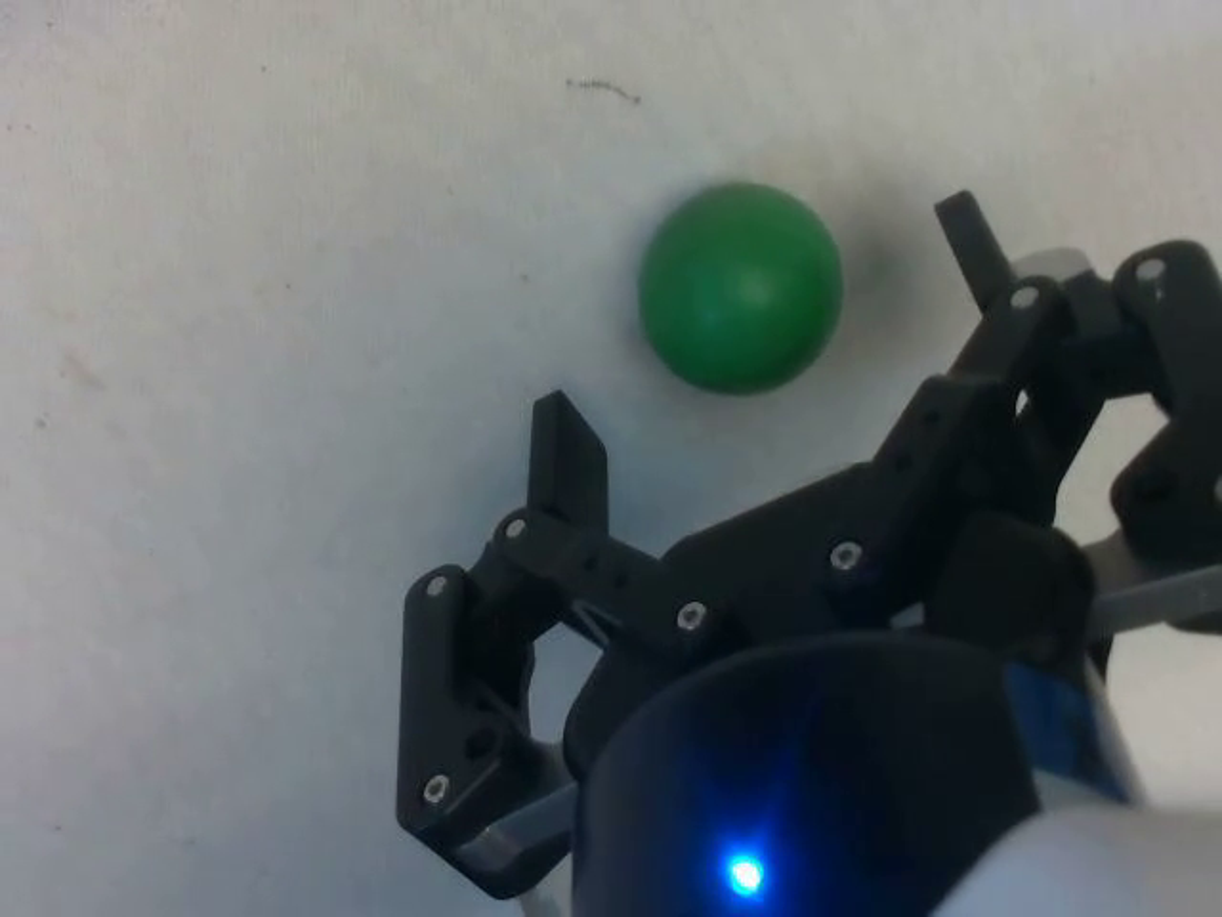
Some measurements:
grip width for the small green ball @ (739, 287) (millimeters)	43
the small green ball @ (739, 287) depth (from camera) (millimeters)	238
